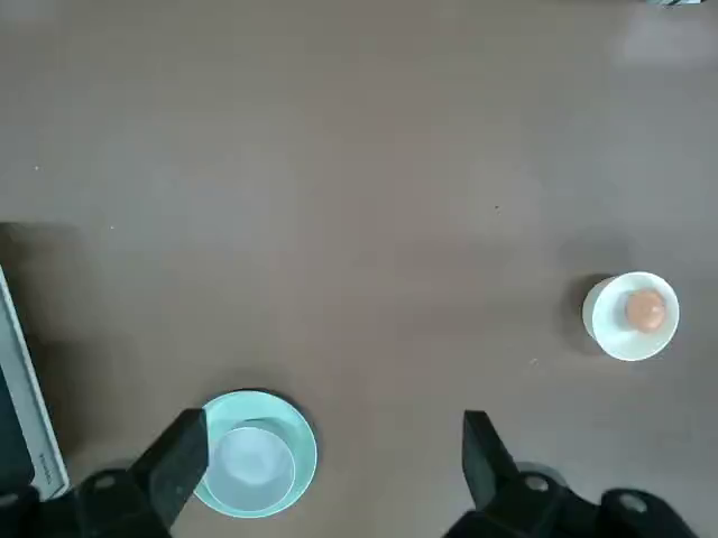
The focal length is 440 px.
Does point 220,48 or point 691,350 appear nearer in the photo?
point 220,48

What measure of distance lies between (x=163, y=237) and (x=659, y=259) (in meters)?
0.685

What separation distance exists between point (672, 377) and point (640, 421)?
81 mm

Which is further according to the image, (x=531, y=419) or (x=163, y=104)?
(x=531, y=419)

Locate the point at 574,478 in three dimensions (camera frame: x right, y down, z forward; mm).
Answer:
(318, 302, 641)

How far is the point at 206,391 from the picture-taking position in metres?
0.600

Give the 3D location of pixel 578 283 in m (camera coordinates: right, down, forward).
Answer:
(0.305, 0.011, 0.609)

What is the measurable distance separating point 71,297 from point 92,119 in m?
0.236

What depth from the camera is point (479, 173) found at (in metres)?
0.585

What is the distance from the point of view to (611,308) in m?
0.598

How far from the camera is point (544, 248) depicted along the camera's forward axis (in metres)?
0.601

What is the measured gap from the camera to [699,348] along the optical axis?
629 mm

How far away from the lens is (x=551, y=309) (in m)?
0.611

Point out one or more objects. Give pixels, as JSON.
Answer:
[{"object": "glass plate", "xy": [254, 452]}]

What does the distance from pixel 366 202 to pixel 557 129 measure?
276 mm

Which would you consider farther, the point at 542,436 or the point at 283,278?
the point at 542,436

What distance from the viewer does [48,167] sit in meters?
0.558

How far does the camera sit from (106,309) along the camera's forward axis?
581 millimetres
